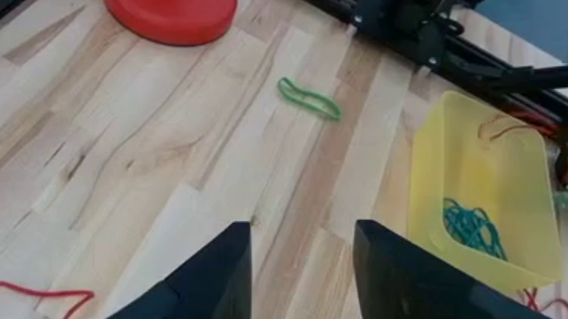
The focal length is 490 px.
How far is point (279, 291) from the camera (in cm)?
40.8
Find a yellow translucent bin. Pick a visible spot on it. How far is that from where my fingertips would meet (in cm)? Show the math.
Where the fingertips would meet: pixel (309, 243), depth ~ 11.0 cm
Yellow translucent bin: pixel (487, 173), depth ~ 56.7 cm
Forward = object depth - fingertip depth = 56.7 - 11.0 = 45.7 cm
Right of the fingertips ~ 25.1 cm
Down from the fingertips ~ -0.1 cm
Total distance = sqrt(forward**2 + right**2 + down**2) = sqrt(45.7**2 + 25.1**2 + (-0.1)**2) = 52.1 cm
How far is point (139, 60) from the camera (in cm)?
49.1
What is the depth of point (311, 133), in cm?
51.4
